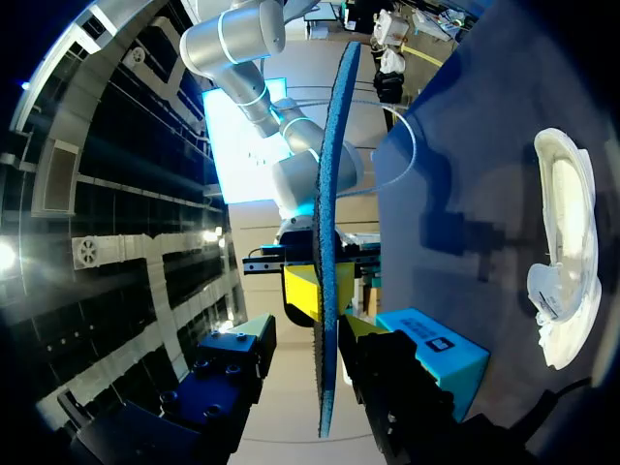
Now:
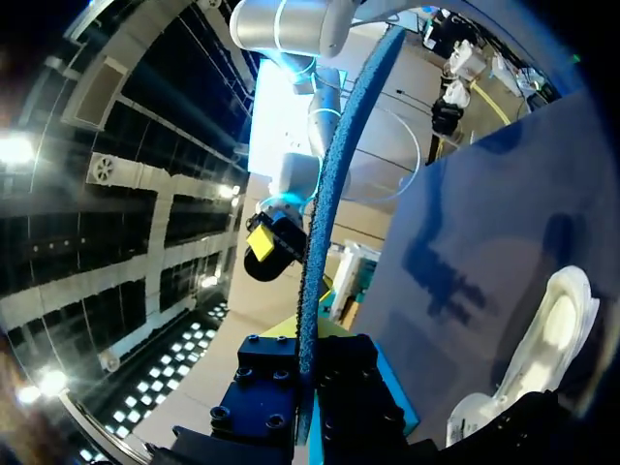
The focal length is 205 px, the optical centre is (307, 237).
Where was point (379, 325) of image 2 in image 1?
[407, 292]
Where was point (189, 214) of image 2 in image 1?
[183, 269]
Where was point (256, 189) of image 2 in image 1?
[238, 220]
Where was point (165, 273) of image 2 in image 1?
[181, 333]
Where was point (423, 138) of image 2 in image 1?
[376, 114]
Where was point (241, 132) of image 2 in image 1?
[204, 174]
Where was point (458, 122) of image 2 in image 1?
[402, 87]
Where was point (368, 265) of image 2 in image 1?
[371, 250]
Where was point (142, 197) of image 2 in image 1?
[133, 267]
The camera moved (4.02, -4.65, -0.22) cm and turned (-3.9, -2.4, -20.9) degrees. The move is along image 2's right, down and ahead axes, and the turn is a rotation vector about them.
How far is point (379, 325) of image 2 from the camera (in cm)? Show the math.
In image 1: (407, 292)
Lens distortion: too large to triangulate
Estimated depth ≈ 64.6 cm
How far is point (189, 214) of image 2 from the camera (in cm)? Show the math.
In image 1: (183, 269)
Lens distortion: too large to triangulate
Estimated depth ≈ 471.4 cm
